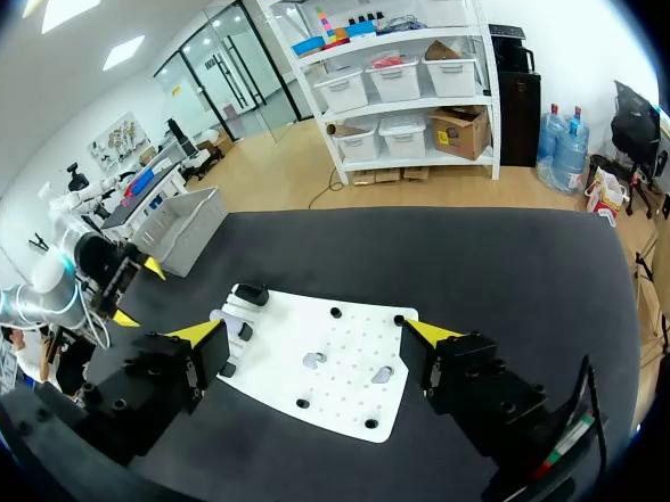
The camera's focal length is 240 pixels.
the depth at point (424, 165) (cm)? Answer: It's roughly 159.2 cm from the lens.
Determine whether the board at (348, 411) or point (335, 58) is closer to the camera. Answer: Pretty sure it's the board at (348, 411).
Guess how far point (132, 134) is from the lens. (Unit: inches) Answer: Point (132, 134) sits about 117.0 in away.
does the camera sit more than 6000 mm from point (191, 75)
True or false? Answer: false
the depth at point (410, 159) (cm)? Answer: I'd say 149.7 cm.
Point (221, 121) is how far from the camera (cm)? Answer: I'd say 367.6 cm.
